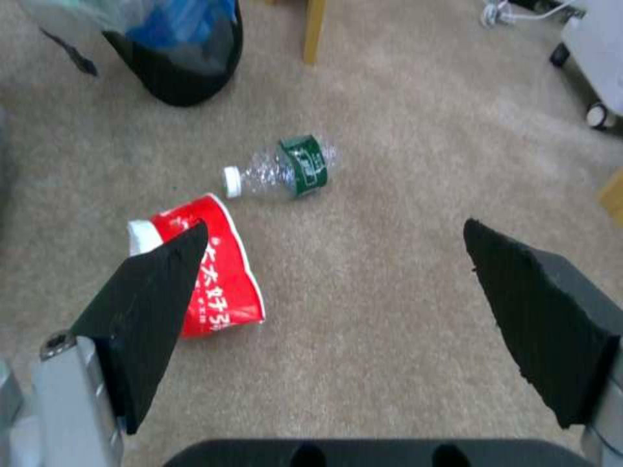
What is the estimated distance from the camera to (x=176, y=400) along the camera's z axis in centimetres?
31.0

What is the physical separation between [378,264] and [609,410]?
379 mm

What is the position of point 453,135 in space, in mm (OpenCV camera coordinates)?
(293, -148, 661)

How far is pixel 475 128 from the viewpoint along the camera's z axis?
696mm

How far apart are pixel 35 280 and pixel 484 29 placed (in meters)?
1.209

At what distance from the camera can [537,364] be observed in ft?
0.289

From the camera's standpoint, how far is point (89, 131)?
1.495 ft

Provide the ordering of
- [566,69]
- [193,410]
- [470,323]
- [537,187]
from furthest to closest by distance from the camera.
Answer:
[566,69]
[537,187]
[470,323]
[193,410]

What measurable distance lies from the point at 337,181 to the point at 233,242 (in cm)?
21.4

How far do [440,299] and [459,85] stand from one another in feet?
1.702

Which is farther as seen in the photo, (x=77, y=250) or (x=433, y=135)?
(x=433, y=135)

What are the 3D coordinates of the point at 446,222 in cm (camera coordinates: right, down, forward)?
(22.2, -0.9, 52.5)

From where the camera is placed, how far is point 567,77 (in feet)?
3.209

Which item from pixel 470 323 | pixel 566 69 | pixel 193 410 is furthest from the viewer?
pixel 566 69

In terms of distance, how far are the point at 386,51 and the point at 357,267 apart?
20.31 inches

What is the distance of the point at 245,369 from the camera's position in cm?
33.8

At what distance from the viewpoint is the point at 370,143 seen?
0.582 metres

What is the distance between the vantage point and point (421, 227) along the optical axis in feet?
1.653

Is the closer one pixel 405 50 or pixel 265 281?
pixel 265 281

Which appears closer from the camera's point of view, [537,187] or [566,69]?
[537,187]

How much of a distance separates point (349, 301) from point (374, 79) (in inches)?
17.40

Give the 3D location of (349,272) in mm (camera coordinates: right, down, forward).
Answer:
(50, 42, 431)

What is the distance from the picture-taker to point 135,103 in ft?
1.652
